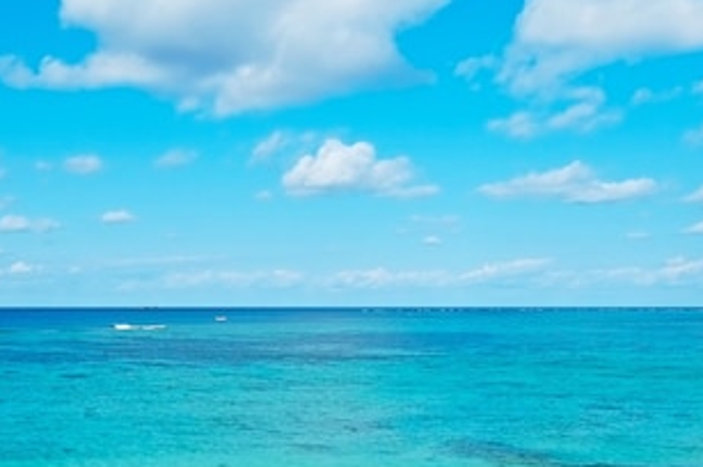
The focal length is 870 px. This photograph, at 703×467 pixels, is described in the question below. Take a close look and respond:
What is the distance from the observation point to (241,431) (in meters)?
47.3

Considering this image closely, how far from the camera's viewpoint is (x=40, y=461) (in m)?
38.3

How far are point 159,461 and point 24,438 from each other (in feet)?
31.7

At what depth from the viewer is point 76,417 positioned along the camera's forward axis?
51232 mm

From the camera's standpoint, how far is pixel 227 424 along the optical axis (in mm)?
49522

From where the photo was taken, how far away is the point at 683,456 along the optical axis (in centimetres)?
4067

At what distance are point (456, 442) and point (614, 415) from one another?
14275mm

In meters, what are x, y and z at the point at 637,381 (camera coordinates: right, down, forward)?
(24.32, 12.68, 74.39)

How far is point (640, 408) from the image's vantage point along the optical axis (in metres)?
56.9

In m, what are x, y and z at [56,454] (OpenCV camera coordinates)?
(-13.86, 10.40, 39.98)

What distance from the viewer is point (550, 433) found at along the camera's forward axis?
47.4 meters

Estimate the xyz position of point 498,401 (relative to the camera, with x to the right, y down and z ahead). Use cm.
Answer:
(1021, 1185, 6074)

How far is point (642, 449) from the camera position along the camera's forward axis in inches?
1672

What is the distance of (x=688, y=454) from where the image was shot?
41245mm
